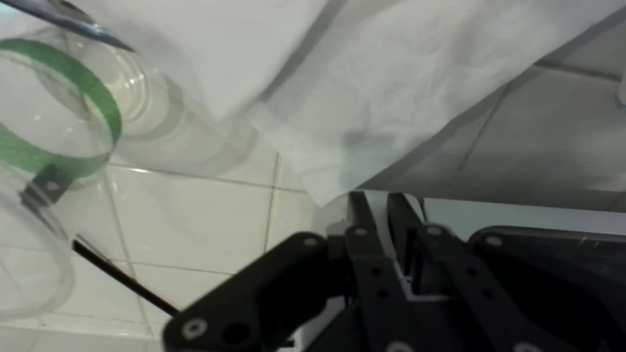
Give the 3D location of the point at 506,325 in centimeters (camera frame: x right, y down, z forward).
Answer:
(4.0, 3.1, 7.5)

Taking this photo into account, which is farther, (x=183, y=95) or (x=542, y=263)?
(x=183, y=95)

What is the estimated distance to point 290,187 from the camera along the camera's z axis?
240 mm

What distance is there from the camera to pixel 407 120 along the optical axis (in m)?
0.17

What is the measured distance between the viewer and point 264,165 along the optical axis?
227 millimetres

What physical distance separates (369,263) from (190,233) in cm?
20.7

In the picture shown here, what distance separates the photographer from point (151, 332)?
15.19 inches

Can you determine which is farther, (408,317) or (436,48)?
(436,48)

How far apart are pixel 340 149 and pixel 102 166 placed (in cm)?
11.7

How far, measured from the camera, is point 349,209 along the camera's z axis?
0.16 m

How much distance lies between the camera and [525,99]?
18.9 cm

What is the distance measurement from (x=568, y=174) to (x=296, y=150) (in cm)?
17.0

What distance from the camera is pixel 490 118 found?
0.646 feet

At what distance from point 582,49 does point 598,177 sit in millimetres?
95

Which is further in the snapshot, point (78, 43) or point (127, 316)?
point (127, 316)

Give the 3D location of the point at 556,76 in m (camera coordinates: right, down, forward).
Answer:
(0.121, -0.051, 0.180)

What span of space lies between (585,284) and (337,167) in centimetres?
11.5

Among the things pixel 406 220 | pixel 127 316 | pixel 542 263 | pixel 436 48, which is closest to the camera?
pixel 542 263

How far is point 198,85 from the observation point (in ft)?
0.53

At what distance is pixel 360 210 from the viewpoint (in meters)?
0.15

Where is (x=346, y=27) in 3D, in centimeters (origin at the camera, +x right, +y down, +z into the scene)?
(1.5, -6.9, 16.4)

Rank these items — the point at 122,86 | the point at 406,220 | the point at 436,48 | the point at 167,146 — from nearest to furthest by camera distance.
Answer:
1. the point at 406,220
2. the point at 436,48
3. the point at 122,86
4. the point at 167,146

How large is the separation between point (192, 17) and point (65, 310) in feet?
1.15
